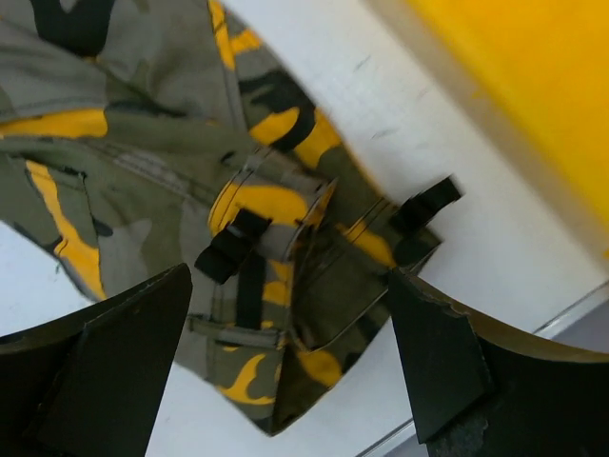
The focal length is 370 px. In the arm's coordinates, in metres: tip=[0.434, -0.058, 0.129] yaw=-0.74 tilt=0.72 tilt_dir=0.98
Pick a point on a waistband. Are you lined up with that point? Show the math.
Waistband: pixel (277, 204)
Spot straight below the gripper: (313, 235)
Gap right in the picture ≈ -0.012 m
Gap up in the picture ≈ 0.024 m
Picture right, in the arm's axes = (cos(yaw), sin(yaw)) = (cos(-0.74), sin(-0.74)) = (0.738, -0.674)
Picture up, in the arm's axes = (-sin(yaw), cos(yaw)) = (0.674, 0.738)
Move = gap right × picture right + gap up × picture up = -0.012 × (0.738, -0.674) + 0.024 × (0.674, 0.738) = (0.007, 0.026) m
Target = tip + move = (0.434, -0.058) + (0.007, 0.026) = (0.441, -0.032) m
Length of the move = √(0.007² + 0.026²) = 0.027 m
Lined up (within 0.02 m)? 0.027 ≥ 0.02, so no
